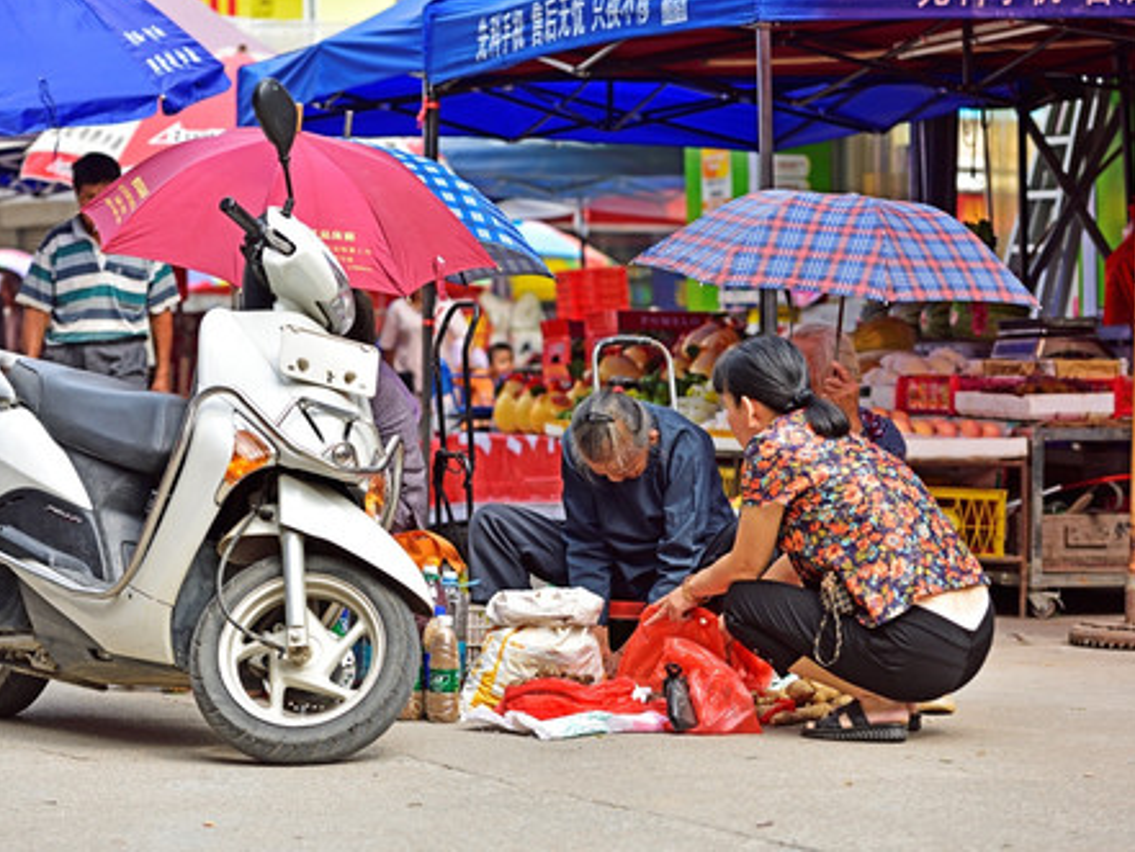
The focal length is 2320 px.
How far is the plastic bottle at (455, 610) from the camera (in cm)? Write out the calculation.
Edges: (444, 563), (465, 673)
True size: about 37.6 cm
Size in the image = sqrt((465 - 444)^2 + (673 - 563)^2) = 112 px
Distance = focal length * true size / size in the image = 2320 * 37.6 / 112 = 778.9 cm
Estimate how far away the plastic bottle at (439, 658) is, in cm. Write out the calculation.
Edges: (442, 606), (441, 723)
True size: about 37.2 cm
Size in the image = sqrt((442 - 441)^2 + (723 - 606)^2) = 117 px
Distance = focal length * true size / size in the image = 2320 * 37.2 / 117 = 737.6 cm
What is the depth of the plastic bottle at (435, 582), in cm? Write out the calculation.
Edges: (426, 561), (444, 610)
True size: about 16.9 cm
Size in the image = sqrt((444 - 426)^2 + (610 - 561)^2) = 52 px
Distance = focal length * true size / size in the image = 2320 * 16.9 / 52 = 754.0 cm
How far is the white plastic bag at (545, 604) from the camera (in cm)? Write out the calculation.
Edges: (485, 606), (605, 606)
True size: about 38.6 cm
Size in the image = 605 - 485 = 120 px
Distance = focal length * true size / size in the image = 2320 * 38.6 / 120 = 746.3 cm
